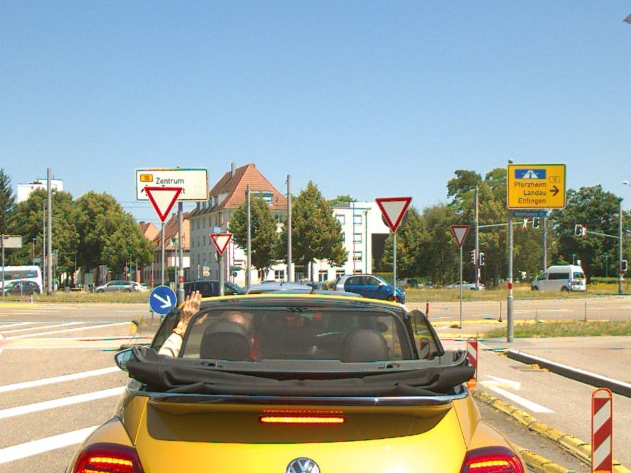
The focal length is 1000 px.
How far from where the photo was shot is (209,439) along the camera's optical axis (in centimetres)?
335

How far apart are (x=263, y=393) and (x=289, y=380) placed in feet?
0.36

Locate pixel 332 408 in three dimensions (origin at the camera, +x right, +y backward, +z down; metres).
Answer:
(0.06, -3.36, 0.55)

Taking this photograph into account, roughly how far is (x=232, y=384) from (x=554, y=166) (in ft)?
76.5

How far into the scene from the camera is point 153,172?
25372 mm

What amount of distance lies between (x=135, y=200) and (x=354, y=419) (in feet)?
71.9

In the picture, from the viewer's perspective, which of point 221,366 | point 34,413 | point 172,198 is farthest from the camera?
point 172,198

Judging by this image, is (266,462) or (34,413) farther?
(34,413)

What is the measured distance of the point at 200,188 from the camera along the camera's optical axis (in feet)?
84.0

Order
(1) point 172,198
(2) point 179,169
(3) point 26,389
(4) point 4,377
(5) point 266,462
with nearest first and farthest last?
1. (5) point 266,462
2. (3) point 26,389
3. (4) point 4,377
4. (1) point 172,198
5. (2) point 179,169

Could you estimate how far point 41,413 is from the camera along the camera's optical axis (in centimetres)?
1174

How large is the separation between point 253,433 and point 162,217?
18149 millimetres

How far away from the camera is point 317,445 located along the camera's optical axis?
3375 mm

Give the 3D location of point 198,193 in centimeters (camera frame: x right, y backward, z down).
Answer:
(-299, -2556, -103)

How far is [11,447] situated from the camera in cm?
931

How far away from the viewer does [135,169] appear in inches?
987

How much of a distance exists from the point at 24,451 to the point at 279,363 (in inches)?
205

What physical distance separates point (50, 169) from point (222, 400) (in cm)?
6936

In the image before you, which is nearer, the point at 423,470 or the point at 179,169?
the point at 423,470

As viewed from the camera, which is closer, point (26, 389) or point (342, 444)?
point (342, 444)

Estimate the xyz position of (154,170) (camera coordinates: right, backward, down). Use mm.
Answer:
(-4061, -25432, -1591)

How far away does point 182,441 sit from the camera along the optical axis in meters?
3.40

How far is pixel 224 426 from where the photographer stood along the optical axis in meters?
3.40
